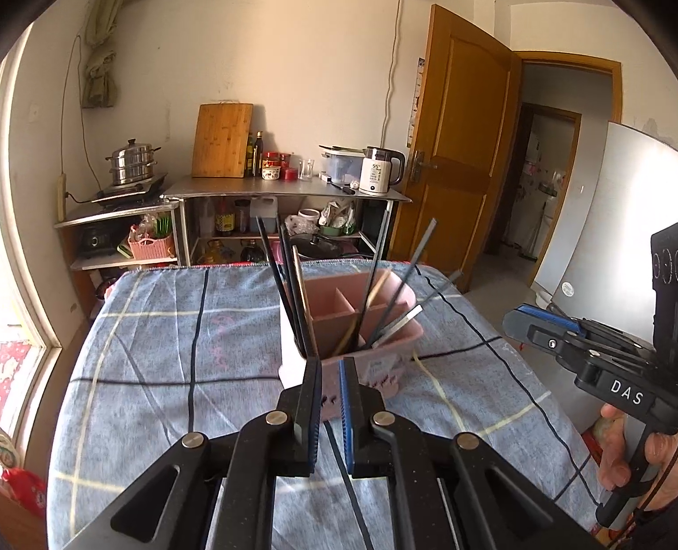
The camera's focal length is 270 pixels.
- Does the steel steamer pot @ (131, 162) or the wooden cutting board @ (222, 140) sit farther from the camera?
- The wooden cutting board.
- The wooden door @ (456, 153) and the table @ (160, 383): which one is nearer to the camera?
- The table.
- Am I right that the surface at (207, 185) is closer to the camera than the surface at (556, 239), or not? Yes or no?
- Yes.
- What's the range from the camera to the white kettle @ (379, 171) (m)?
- 1.23 m.
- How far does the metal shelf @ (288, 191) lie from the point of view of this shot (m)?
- 1.18 m.
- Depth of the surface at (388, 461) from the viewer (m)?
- 0.06 m.
